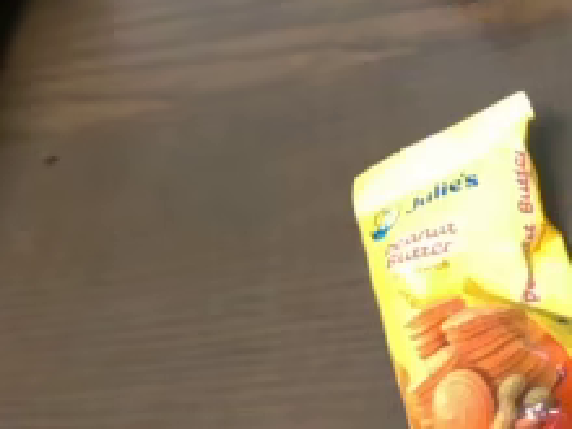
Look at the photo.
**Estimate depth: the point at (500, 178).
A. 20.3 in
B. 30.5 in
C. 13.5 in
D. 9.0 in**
D.

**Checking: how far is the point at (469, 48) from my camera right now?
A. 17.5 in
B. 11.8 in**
B.

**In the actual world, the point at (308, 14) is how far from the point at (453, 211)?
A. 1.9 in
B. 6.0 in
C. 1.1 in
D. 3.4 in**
B.

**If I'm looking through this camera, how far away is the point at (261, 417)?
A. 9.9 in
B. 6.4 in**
A.

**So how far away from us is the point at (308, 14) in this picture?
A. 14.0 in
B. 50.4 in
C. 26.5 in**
A.

